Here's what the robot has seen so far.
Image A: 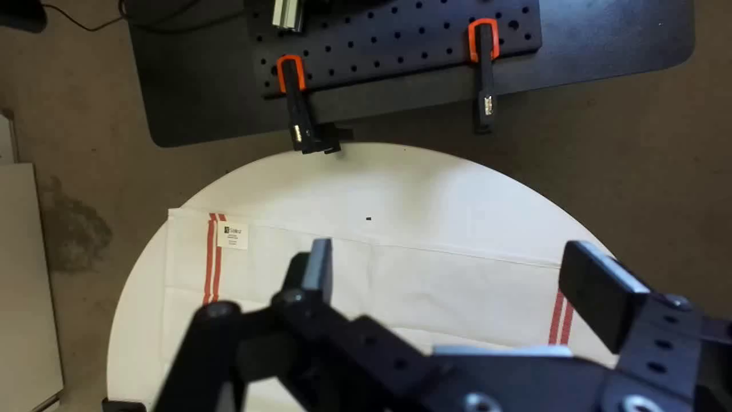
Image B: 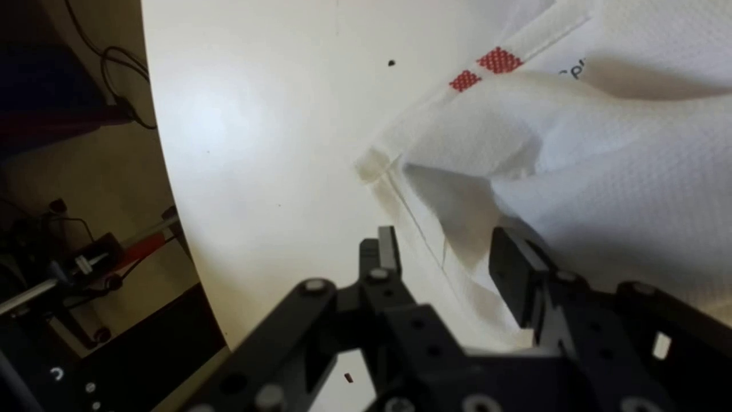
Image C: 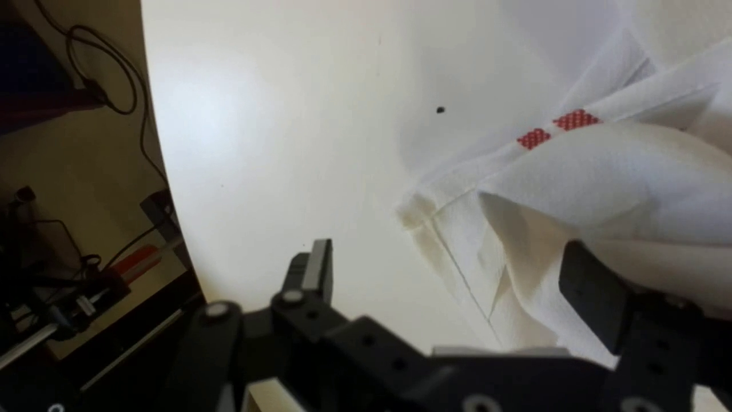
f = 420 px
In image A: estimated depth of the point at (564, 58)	0.382 m.
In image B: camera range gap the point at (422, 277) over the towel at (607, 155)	0.091 m.
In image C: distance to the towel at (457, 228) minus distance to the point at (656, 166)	0.073 m.
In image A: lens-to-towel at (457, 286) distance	0.598 m.
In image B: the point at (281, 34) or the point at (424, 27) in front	The point at (424, 27).
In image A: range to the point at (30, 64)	1.616 m.
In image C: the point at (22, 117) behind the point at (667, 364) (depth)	1.034 m.
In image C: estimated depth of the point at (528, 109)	0.166 m.
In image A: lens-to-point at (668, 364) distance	0.085 m.
